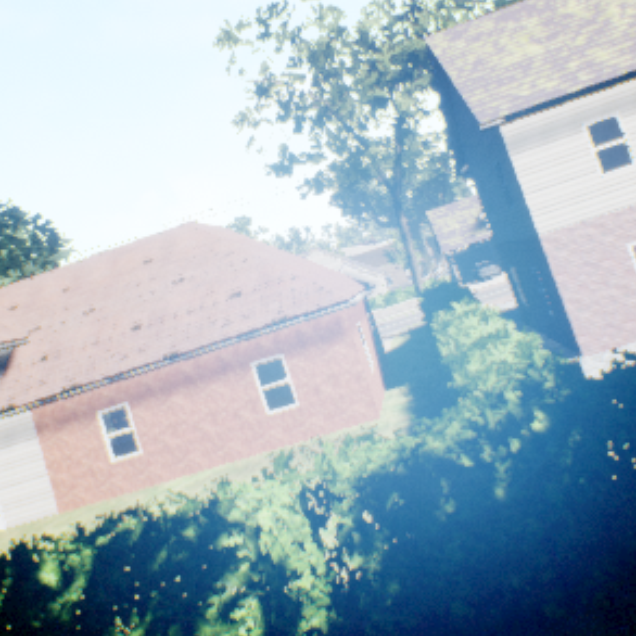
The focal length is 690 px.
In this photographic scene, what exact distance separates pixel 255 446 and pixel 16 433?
297 inches

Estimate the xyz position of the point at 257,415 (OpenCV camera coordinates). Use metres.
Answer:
(-1.82, 2.76, 20.85)

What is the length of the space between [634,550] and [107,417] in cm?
3824

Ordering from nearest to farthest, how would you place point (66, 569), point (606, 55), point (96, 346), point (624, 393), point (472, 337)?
point (624, 393) → point (66, 569) → point (472, 337) → point (606, 55) → point (96, 346)

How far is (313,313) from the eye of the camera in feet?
66.3

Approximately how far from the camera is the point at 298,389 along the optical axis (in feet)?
67.7

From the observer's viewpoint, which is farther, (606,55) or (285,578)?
(606,55)

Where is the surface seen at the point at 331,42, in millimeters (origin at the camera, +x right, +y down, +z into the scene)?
(552, -12203, 29399)

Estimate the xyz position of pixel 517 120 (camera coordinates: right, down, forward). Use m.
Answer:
(5.59, -5.58, 19.15)

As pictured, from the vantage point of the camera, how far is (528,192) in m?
19.3

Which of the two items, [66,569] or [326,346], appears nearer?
[66,569]

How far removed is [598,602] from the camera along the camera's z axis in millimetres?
7401

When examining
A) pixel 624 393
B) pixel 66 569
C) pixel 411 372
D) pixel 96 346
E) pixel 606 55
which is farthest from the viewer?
pixel 411 372

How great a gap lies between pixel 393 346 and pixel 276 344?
1634 cm

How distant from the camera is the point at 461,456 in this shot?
23.7ft

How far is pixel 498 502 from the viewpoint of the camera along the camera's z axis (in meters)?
7.58

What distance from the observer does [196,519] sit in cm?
818

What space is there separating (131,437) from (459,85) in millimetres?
22093

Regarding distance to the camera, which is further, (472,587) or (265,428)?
(265,428)

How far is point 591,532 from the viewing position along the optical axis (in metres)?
7.49

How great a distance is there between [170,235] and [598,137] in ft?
58.5

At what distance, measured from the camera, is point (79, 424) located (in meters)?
21.6

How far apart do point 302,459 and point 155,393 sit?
537 cm
